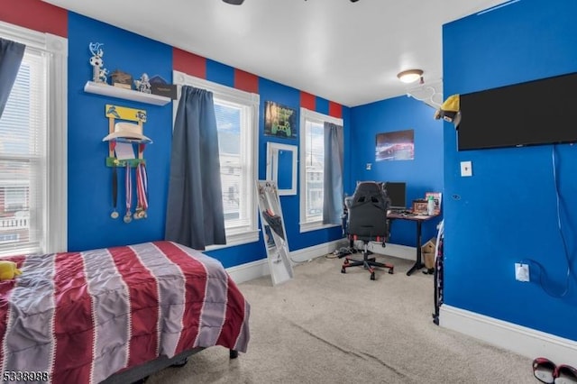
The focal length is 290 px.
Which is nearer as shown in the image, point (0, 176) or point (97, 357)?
point (97, 357)

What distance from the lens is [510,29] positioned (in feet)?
6.77

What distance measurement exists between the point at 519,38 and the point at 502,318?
6.62 feet

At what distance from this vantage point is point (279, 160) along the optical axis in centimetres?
396

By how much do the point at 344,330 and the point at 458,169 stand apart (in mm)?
1585

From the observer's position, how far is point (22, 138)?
215cm

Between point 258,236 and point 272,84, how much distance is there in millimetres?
2024

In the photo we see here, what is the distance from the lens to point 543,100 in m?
1.90

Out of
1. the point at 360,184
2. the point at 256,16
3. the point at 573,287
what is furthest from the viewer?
the point at 360,184

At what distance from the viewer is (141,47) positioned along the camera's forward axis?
2662 millimetres

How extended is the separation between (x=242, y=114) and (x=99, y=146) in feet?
5.34

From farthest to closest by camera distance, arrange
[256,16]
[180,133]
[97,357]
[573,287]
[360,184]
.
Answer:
[360,184]
[180,133]
[256,16]
[573,287]
[97,357]

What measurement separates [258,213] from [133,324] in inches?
88.3

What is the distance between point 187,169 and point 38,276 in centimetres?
151

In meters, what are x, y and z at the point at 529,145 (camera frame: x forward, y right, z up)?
(1.97, 1.65, 0.32)

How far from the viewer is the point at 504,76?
6.84 feet

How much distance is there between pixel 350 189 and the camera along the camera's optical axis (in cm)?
516

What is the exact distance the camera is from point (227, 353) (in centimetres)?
202

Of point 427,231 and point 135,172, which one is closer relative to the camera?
point 135,172

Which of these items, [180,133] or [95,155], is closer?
[95,155]

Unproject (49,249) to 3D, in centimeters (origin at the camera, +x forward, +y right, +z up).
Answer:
(221, -185, -44)

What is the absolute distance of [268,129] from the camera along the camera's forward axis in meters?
3.76

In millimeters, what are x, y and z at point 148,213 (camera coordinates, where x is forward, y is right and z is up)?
(2734, -1334, -202)
